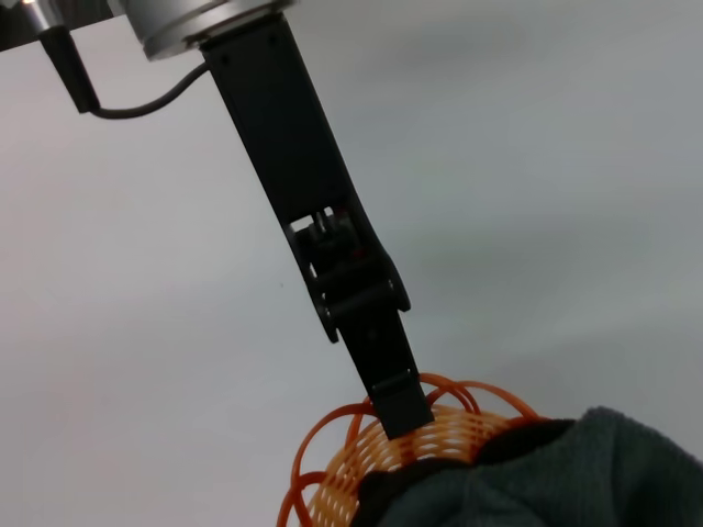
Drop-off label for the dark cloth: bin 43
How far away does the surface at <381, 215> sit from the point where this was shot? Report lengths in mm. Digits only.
377
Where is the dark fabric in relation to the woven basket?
In the basket
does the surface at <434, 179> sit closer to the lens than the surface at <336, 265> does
No.
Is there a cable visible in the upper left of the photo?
Yes
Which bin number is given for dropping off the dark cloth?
Bin 43
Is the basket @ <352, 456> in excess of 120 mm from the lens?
Yes.
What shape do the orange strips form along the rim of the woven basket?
Curved loops
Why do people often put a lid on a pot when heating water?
A lid keeps heat in, so the water boils faster.
